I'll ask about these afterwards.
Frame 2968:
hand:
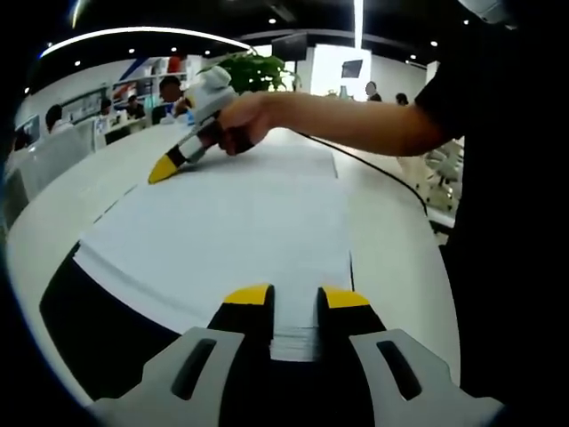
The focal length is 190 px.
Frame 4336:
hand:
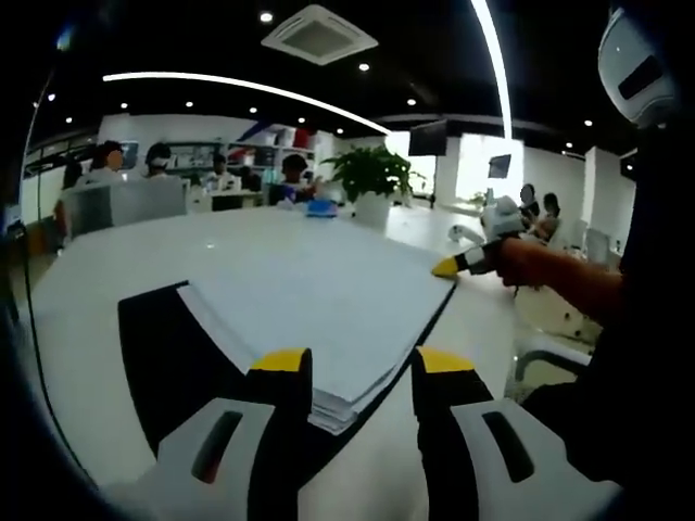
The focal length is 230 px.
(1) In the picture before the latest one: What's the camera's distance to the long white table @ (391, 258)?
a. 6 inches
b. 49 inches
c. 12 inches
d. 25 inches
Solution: a
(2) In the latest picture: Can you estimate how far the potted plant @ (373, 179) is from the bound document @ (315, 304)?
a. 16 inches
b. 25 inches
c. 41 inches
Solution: b
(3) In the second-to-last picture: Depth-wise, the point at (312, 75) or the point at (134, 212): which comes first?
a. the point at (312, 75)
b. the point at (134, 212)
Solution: b
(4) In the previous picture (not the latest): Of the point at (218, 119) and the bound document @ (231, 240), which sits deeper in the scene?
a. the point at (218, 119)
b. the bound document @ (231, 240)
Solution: a
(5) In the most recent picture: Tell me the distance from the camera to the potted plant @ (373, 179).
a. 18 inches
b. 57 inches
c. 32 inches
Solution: c
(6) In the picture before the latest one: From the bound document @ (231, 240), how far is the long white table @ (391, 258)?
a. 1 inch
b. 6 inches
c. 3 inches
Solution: b
